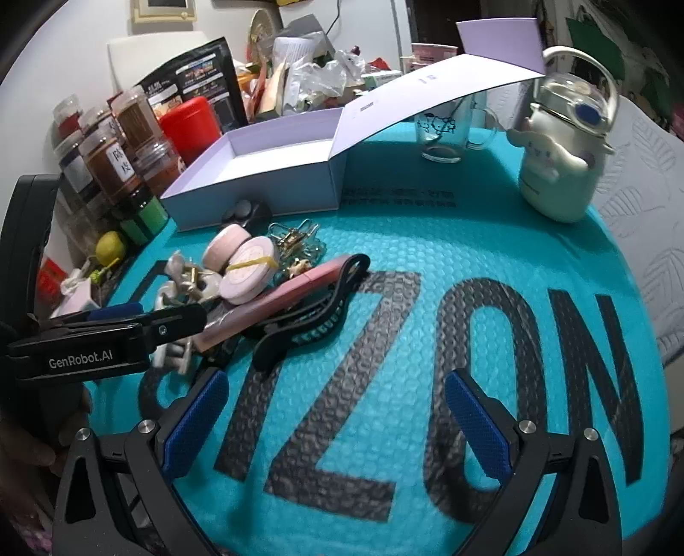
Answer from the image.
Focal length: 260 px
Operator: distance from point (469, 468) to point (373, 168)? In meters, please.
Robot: 0.328m.
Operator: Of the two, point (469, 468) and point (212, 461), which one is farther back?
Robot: Point (212, 461).
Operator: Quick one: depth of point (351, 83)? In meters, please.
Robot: 0.439m.
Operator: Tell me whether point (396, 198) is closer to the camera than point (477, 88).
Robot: No.
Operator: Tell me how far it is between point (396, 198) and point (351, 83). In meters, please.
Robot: 0.394m.
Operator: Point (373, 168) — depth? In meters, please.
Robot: 0.311m.
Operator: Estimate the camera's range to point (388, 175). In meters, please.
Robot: 0.296m.
